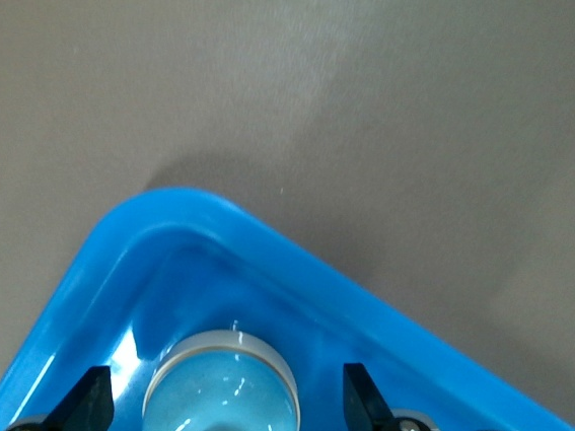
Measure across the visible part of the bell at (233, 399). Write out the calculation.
Real size: about 6.0 cm
Edges: (144, 399), (298, 399)
Size in pixels = 298 - 144 = 154 px
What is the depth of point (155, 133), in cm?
15.7
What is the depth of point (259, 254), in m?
0.131
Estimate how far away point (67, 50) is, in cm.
15.3
